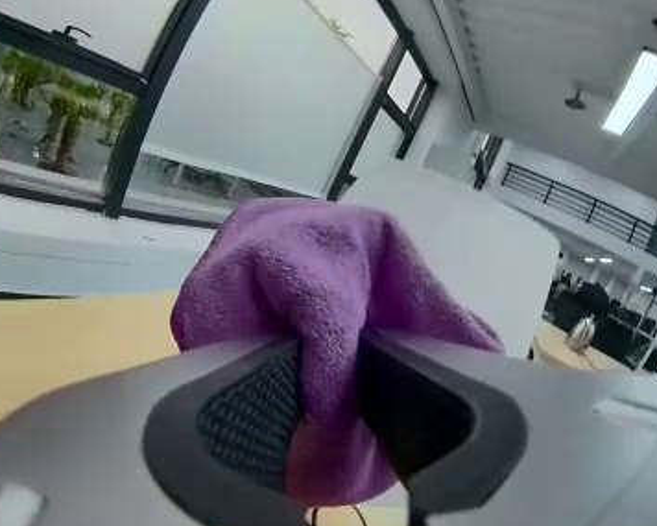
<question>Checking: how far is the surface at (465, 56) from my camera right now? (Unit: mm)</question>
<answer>2146 mm</answer>
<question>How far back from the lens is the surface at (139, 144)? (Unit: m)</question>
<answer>1.084 m</answer>
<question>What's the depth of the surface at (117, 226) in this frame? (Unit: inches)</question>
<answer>46.0 in</answer>
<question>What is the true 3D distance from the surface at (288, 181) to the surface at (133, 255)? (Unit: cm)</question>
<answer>125.5 cm</answer>
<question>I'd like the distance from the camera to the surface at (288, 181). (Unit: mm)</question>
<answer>2075 mm</answer>
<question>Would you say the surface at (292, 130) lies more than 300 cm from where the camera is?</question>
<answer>No</answer>
